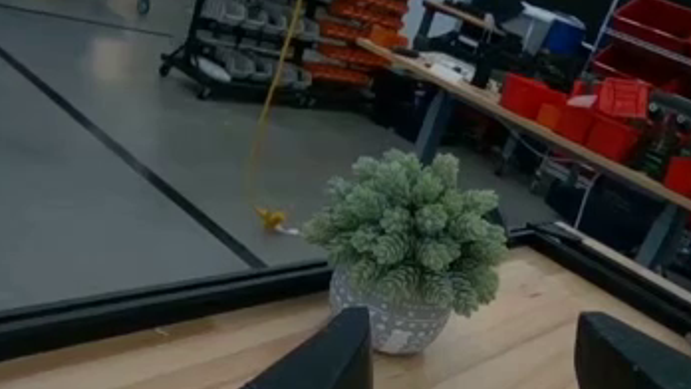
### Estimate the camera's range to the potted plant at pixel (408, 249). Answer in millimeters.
422 mm.

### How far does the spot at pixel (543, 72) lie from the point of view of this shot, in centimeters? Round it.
280 cm.

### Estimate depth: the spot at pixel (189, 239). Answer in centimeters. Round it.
238 cm.

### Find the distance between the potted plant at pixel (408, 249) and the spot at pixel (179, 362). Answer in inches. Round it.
6 in.

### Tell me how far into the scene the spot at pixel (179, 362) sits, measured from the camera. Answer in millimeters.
399 mm.

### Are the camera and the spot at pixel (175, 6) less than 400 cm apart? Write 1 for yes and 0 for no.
0

